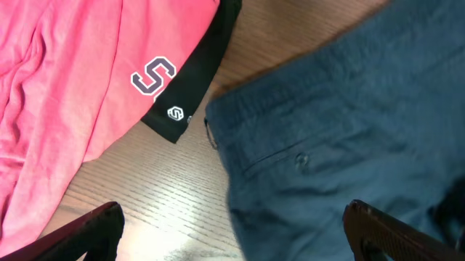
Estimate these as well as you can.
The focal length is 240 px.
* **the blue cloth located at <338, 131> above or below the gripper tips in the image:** above
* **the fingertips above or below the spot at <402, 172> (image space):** below
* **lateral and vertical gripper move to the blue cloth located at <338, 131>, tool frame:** 0.133 m to the right and 0.061 m down
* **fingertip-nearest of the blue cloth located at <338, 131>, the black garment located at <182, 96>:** the black garment
